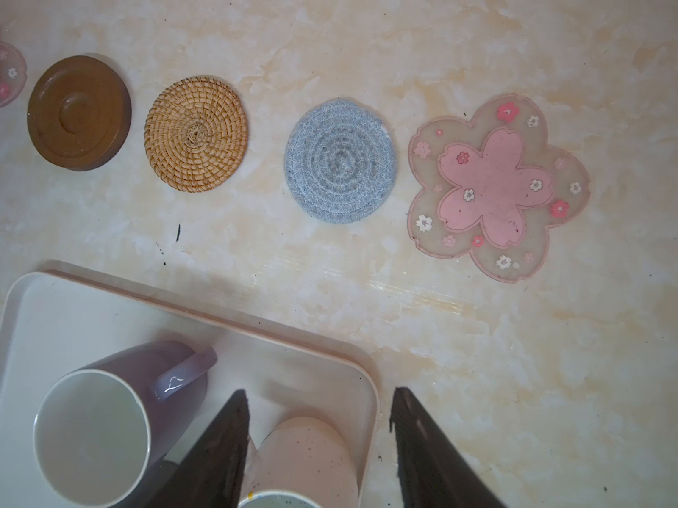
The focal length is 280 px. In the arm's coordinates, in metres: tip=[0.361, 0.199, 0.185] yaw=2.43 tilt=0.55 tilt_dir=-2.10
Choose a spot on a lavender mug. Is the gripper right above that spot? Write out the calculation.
Lavender mug: pixel (88, 415)
Spot straight below the gripper: (338, 315)
Error right in the image ≈ -0.199 m
Error up in the image ≈ -0.067 m
Image right, in the arm's axes = (cos(yaw), sin(yaw)) = (cos(2.43), sin(2.43)) = (-0.757, 0.653)
Image up, in the arm's axes = (-sin(yaw), cos(yaw)) = (-0.653, -0.757)
Move = error right * image right + error up * image up = -0.199 * (-0.757, 0.653) + (-0.067) * (-0.653, -0.757) = (0.194, -0.079) m
Goal = tip + move = (0.361, 0.199) + (0.194, -0.079) = (0.555, 0.120) m
Distance to move = sqrt(0.194^2 + (-0.079)^2) = 0.209 m
Lined up (within 0.02 m)? 0.209 >= 0.02, so no
